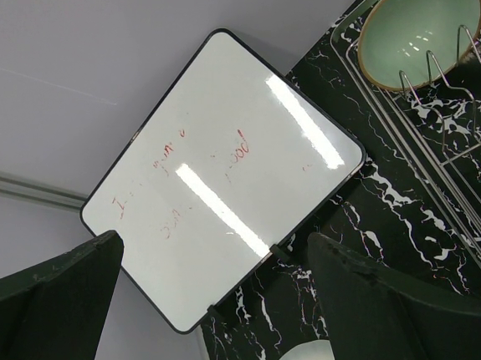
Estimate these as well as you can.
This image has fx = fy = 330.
the on-screen vertical direction for getting the mint green bowl at column 410, row 23 to the whiteboard at column 232, row 159 is down
To reach the mint green bowl at column 410, row 23, the whiteboard at column 232, row 159 would have to move horizontally in the image, toward the right.
